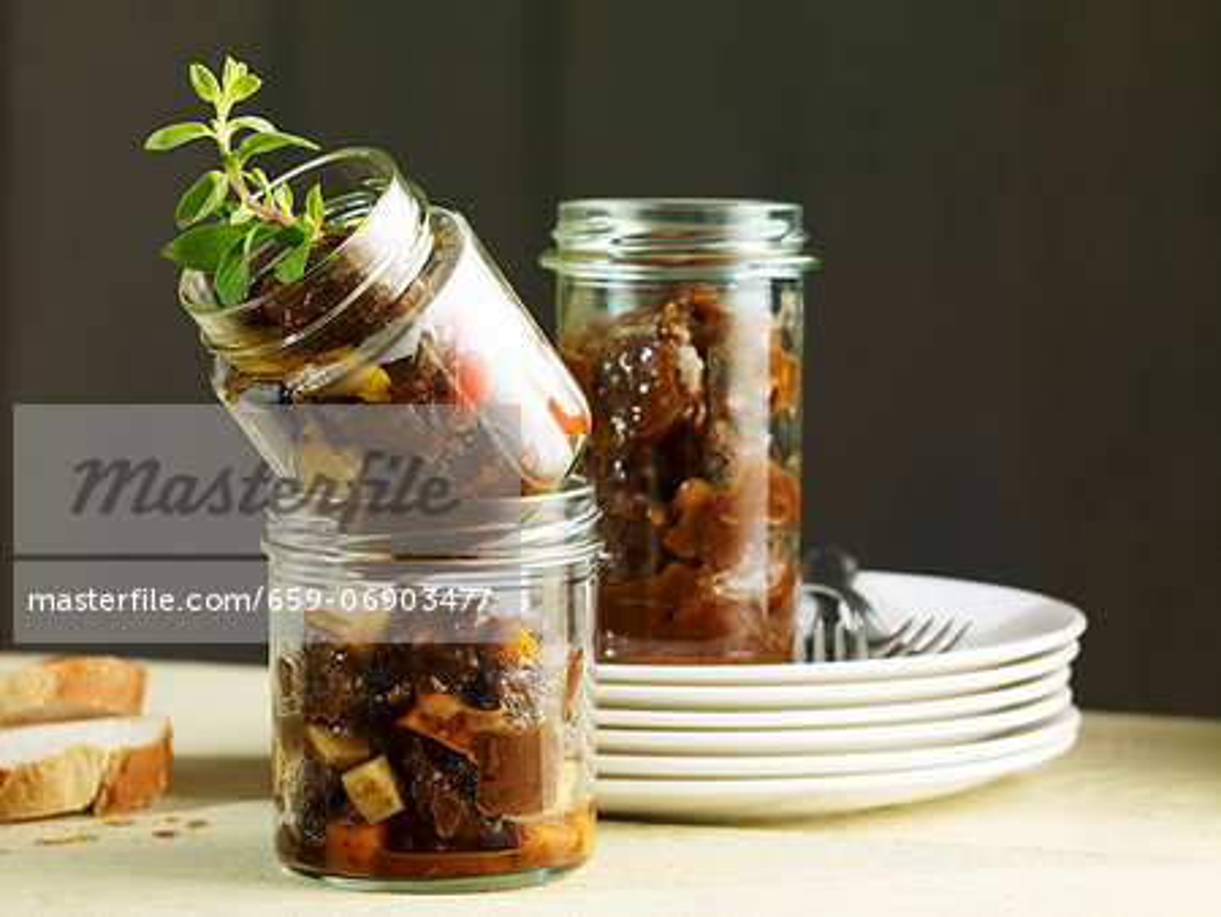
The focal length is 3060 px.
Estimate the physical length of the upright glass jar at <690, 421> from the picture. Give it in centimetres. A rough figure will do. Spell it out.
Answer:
thirteen centimetres
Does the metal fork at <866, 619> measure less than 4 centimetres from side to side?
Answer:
yes
